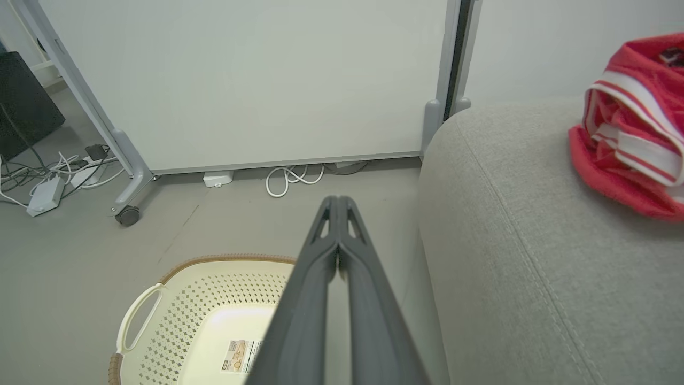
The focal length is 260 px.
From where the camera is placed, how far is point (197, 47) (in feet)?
2.085

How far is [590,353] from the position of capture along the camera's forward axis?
15.8 cm

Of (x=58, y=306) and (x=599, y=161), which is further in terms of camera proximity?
(x=58, y=306)

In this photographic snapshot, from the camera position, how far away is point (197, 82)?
69.1 centimetres

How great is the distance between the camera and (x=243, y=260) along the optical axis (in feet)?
1.554

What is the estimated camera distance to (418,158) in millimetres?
916

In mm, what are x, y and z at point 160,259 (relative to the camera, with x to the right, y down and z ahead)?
(-487, 189, 691)

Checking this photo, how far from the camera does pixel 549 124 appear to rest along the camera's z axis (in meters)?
0.333

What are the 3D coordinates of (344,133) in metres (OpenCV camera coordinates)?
(0.012, -0.166, 0.780)

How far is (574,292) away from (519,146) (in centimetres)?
18.8

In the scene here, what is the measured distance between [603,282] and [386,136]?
647 millimetres

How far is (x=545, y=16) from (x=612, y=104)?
52.1 centimetres

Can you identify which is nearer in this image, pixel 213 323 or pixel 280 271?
pixel 280 271

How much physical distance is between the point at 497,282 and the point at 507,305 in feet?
0.071

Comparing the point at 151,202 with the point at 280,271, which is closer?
the point at 280,271

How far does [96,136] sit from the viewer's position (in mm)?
1336

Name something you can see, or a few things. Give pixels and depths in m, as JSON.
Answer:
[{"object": "clothing", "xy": [625, 134], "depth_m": 0.194}]

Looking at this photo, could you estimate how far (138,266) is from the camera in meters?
0.683
